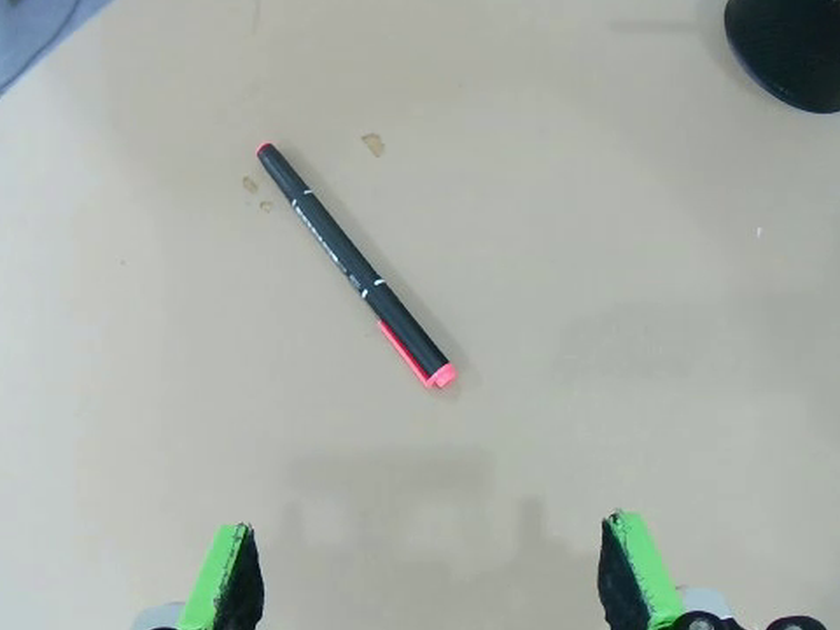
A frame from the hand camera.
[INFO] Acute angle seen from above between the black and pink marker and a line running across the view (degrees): 52
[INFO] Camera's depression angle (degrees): 77
